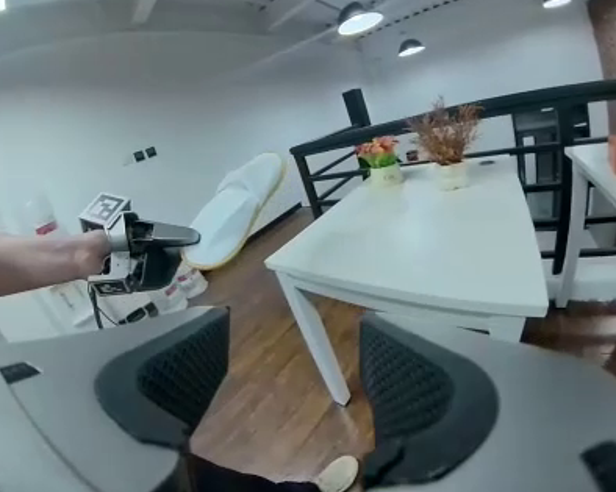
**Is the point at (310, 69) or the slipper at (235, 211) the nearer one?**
slipper at (235, 211)

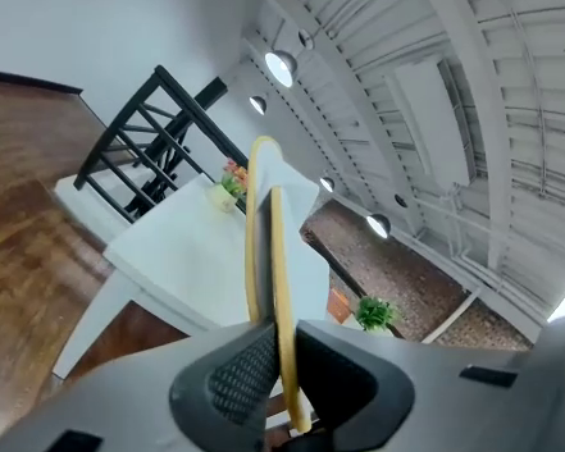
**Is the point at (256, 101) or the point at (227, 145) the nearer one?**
point at (227, 145)

